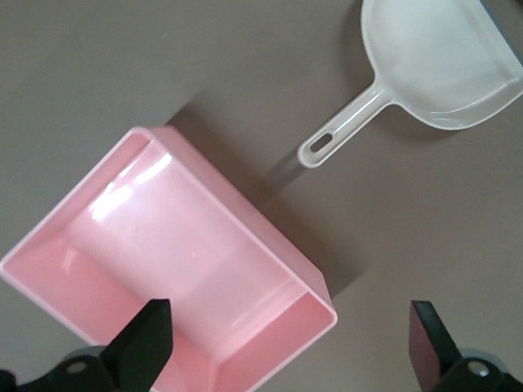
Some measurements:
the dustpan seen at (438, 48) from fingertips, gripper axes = Right by 0.163 m, up by 0.187 m, forward by 0.360 m
